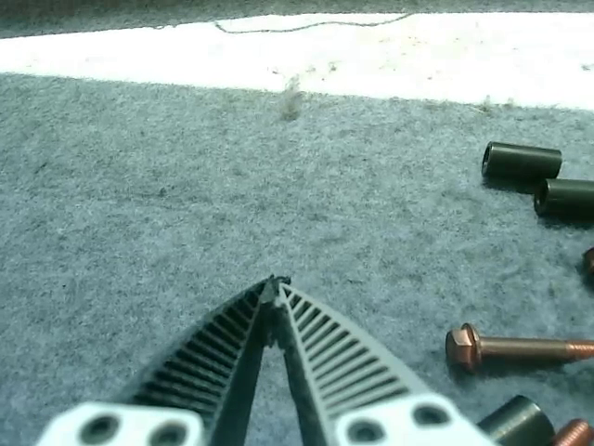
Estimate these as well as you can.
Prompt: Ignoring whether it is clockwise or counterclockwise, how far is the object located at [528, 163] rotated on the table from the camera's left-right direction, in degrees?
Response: 16

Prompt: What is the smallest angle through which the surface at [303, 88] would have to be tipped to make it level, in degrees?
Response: 0

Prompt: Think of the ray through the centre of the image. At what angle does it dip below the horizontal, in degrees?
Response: 58

